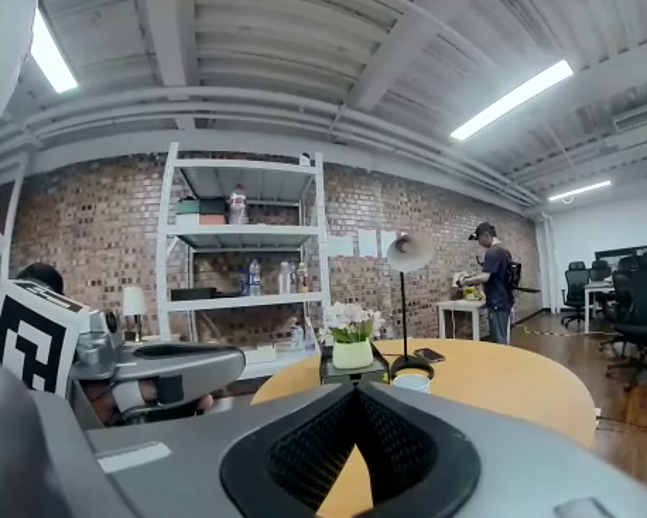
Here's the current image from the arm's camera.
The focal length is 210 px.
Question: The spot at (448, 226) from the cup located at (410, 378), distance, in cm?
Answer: 276.0

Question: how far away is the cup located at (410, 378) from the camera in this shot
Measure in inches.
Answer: 14.7

